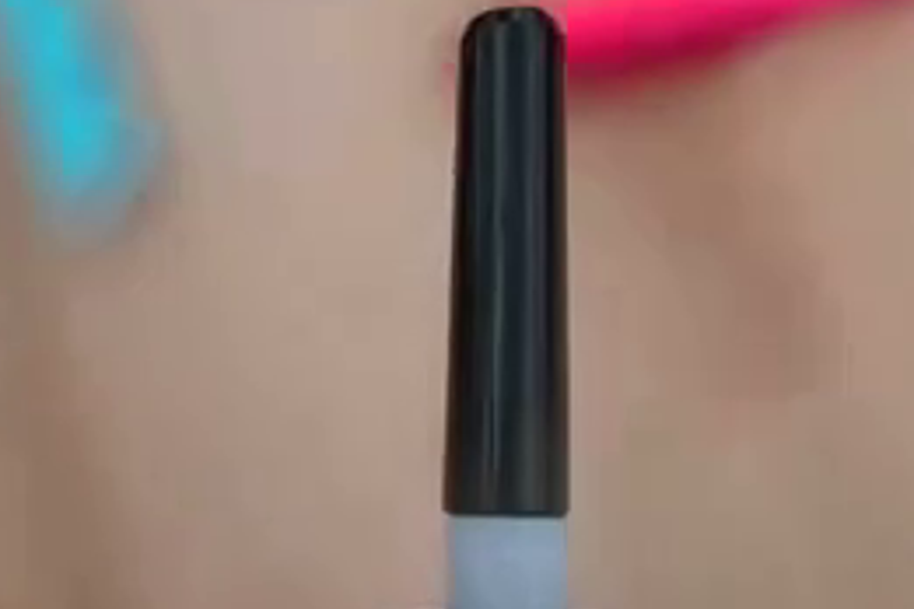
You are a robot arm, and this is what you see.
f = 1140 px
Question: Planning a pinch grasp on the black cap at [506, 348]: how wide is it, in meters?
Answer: 0.01 m.

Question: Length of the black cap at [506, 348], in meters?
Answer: 0.05 m.

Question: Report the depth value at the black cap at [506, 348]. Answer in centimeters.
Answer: 10 cm.

